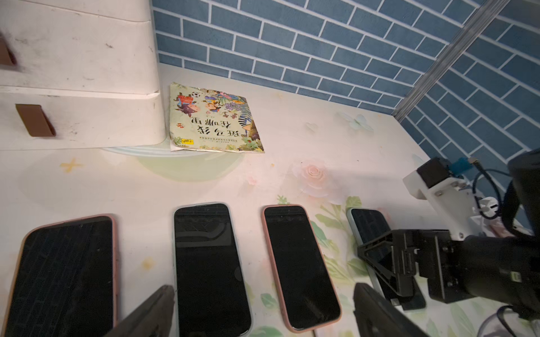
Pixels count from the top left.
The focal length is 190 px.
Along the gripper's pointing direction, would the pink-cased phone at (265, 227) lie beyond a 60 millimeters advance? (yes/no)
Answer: Yes.
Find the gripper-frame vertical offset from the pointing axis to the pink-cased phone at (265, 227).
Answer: 87 millimeters down.
